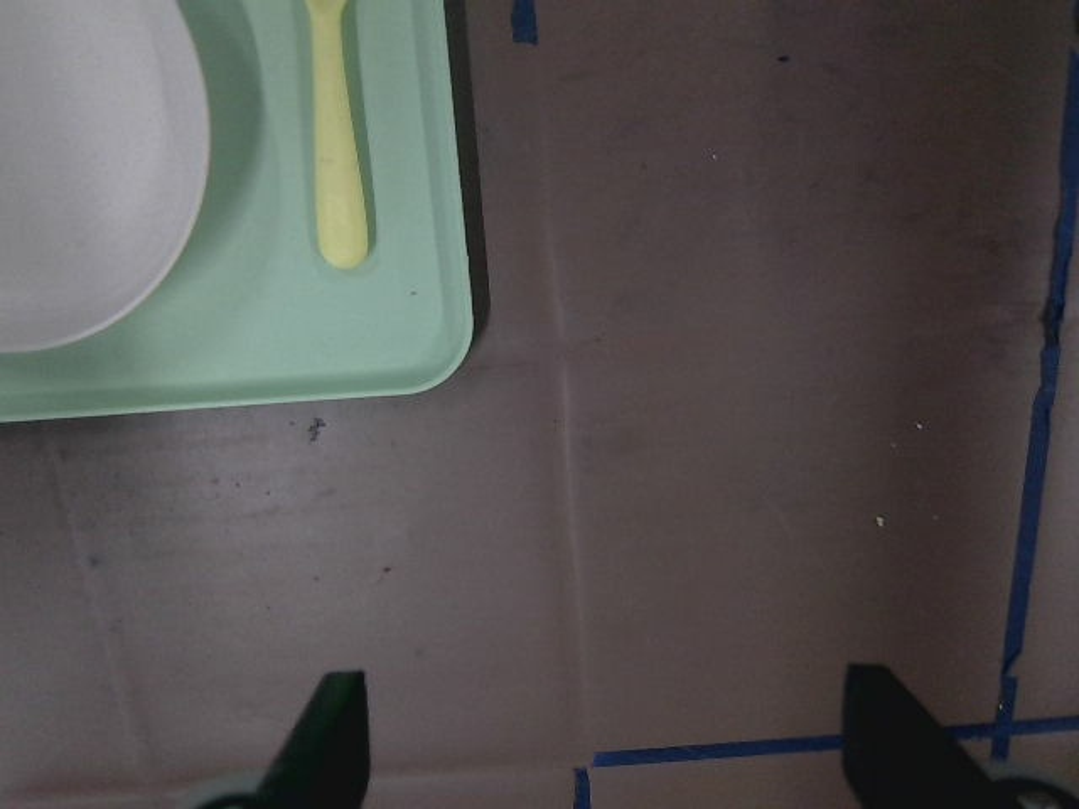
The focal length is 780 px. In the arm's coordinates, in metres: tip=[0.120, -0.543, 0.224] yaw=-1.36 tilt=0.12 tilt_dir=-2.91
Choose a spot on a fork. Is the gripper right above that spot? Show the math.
Fork: pixel (339, 186)
Spot straight below the gripper: (567, 419)
Gap right in the picture ~ -0.097 m
Gap up in the picture ~ 0.110 m
Picture right, in the arm's axes = (cos(yaw), sin(yaw)) = (cos(-1.36), sin(-1.36)) = (0.209, -0.978)
Picture up, in the arm's axes = (-sin(yaw), cos(yaw)) = (0.978, 0.209)
Move = gap right * picture right + gap up * picture up = -0.097 * (0.209, -0.978) + 0.110 * (0.978, 0.209) = (0.087, 0.118) m
Goal = tip + move = (0.120, -0.543) + (0.087, 0.118) = (0.207, -0.425) m
Length of the move = sqrt(0.087**2 + 0.118**2) = 0.147 m
Lined up (within 0.02 m)? 0.147 >= 0.02, so no
